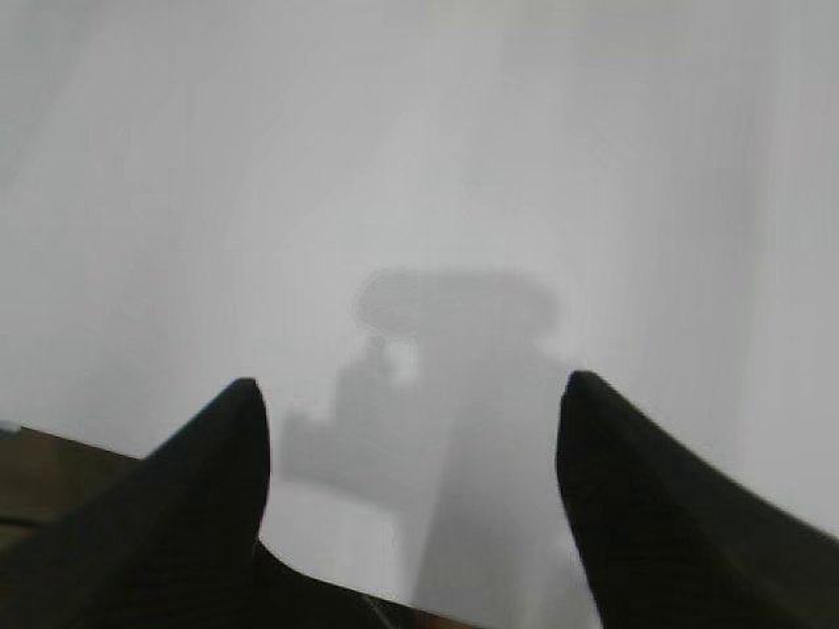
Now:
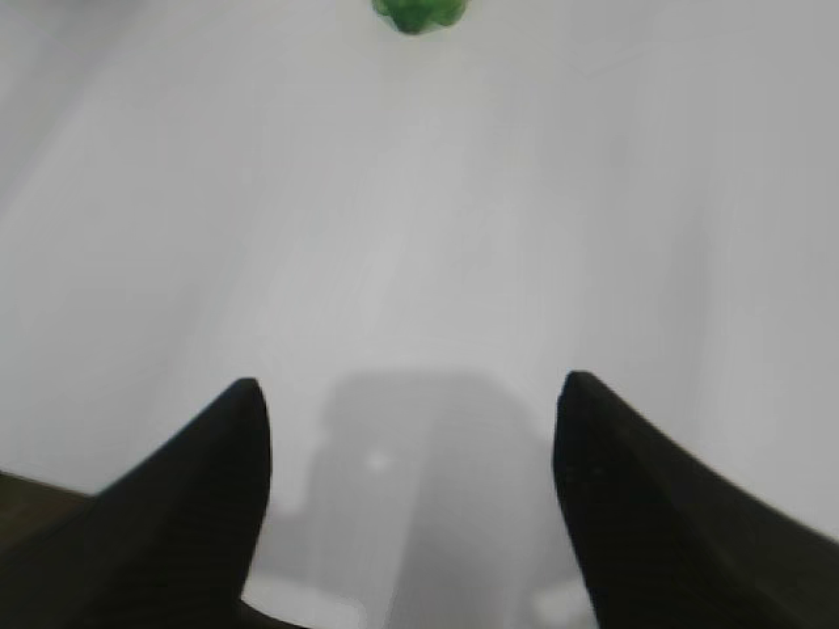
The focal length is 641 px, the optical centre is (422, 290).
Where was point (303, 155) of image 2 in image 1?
[313, 82]
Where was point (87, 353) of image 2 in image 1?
[102, 317]
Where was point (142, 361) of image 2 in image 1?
[158, 326]
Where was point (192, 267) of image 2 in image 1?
[200, 221]
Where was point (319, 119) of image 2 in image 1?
[329, 35]
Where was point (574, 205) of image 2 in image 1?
[620, 141]
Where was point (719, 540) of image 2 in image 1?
on the gripper
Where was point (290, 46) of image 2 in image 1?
out of view
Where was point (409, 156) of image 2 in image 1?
[432, 81]
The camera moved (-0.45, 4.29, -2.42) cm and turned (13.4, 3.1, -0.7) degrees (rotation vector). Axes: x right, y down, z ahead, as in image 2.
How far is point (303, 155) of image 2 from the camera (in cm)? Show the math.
Match in image 1: (313, 82)
Lens distortion: small
Without the rotation = (313, 82) rotated by (-13.4, -3.1, 0.7) degrees = (284, 236)
Shift in y = 236 - 155 = 81 px
Pixels from centre = 236 - 290 = -54 px
Depth = (focal length × move down - pixels from centre × move ahead) / shift = (641 × 4.29 - (-54) × (-2.42)) / 81 = (2749.89 - 130.68) / 81 = 2619.21 / 81 = 32.3 cm
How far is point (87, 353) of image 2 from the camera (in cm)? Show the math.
Match in image 1: (102, 317)
Lens distortion: small
Without the rotation = (102, 317) rotated by (-13.4, -3.1, 0.7) degrees = (43, 470)
Shift in y = 470 - 353 = 117 px
Pixels from centre = 470 - 290 = 180 px
Depth = (focal length × move down - pixels from centre × move ahead) / shift = (641 × 4.29 - 180 × (-2.42)) / 117 = (2749.89 - (-435.6)) / 117 = 3185.49 / 117 = 27.2 cm
